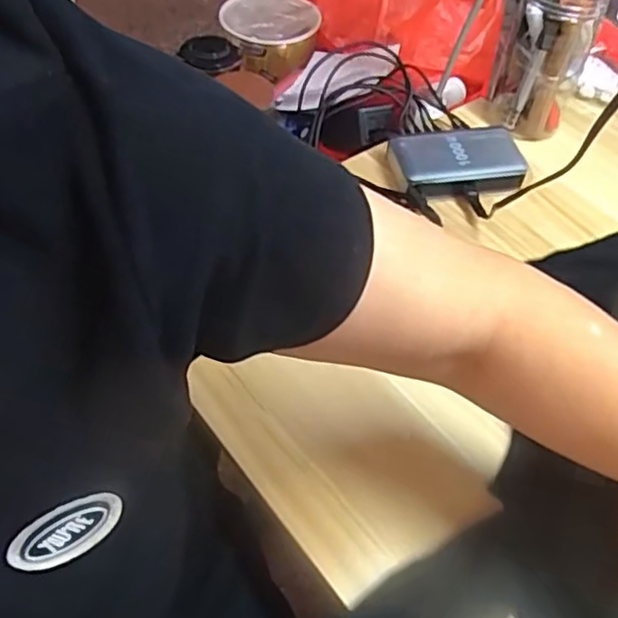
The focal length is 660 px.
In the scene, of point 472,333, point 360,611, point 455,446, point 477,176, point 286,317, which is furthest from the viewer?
point 477,176

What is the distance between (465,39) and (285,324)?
77.3 centimetres

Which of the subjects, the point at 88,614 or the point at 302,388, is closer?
the point at 88,614

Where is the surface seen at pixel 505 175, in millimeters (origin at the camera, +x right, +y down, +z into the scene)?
(193, -132, 646)

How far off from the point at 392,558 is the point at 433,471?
7.0 centimetres

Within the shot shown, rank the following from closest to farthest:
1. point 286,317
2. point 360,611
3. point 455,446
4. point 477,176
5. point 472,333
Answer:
point 286,317
point 472,333
point 360,611
point 455,446
point 477,176

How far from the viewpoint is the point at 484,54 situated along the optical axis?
36.07 inches

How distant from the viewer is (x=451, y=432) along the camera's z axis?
492 millimetres

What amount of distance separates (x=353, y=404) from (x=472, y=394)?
0.138 meters

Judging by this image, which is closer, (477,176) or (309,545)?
(309,545)

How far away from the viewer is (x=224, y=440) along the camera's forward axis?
0.487m

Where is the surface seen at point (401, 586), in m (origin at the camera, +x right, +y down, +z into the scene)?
(0.060, 0.181, 0.428)

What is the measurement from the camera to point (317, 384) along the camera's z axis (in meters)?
0.511

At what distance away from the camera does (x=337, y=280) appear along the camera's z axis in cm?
28.1

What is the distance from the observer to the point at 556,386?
0.342 m

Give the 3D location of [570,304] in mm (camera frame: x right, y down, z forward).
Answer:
(142, -2, 355)

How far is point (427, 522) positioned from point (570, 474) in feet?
0.366

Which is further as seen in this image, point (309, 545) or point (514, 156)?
point (514, 156)

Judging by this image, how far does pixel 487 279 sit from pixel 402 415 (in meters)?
0.183

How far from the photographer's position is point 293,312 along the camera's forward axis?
0.897 feet

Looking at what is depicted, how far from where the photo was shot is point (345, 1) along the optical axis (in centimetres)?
97.3

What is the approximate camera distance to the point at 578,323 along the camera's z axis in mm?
345

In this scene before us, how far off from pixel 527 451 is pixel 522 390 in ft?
0.504
